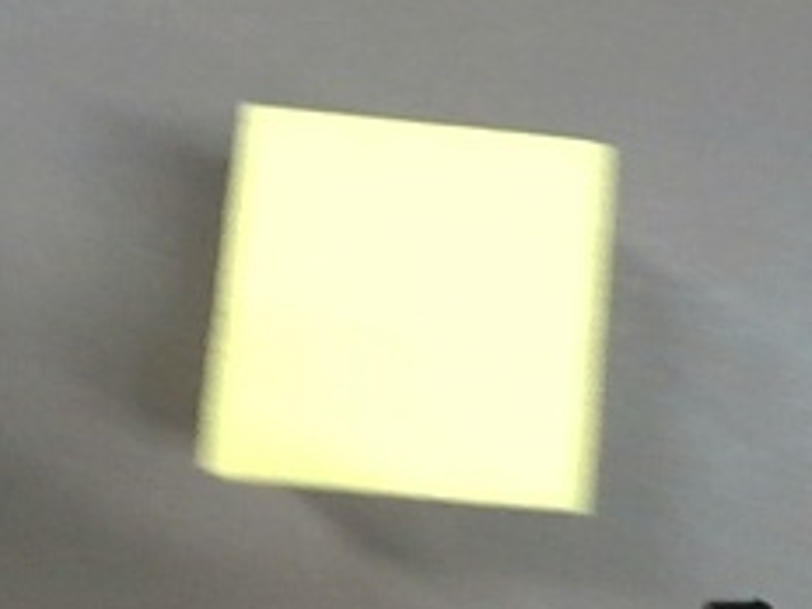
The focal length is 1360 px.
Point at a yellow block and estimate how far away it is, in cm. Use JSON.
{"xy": [407, 344], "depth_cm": 21.5}
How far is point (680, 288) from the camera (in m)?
0.281
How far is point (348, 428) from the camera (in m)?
0.212
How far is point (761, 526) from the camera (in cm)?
27.5
